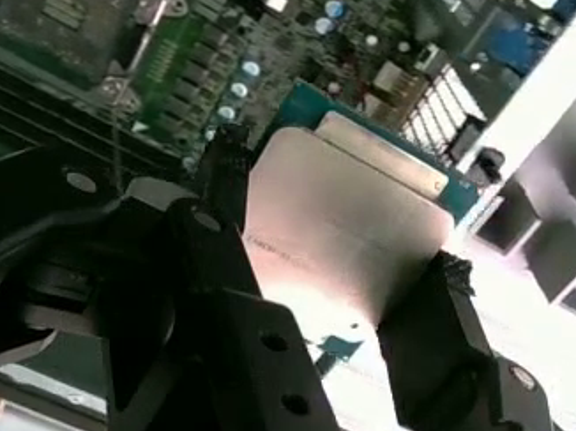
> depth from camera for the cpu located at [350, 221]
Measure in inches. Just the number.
5.8
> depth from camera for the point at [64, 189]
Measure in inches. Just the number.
4.1
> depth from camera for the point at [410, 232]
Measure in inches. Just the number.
5.9
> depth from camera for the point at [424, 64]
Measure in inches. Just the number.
13.1
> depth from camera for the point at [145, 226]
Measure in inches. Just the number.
4.4
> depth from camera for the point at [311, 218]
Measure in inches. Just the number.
5.7
